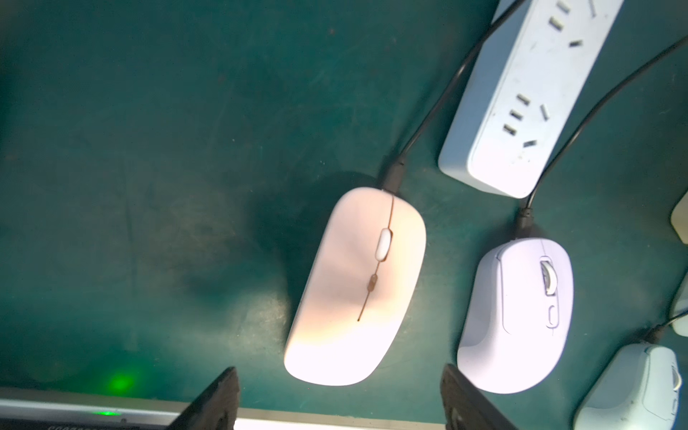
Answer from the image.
Quick one: the white power strip relative to the gripper fingertips, in mm, axes x right, y down, z forward?
(80, -109, 11)
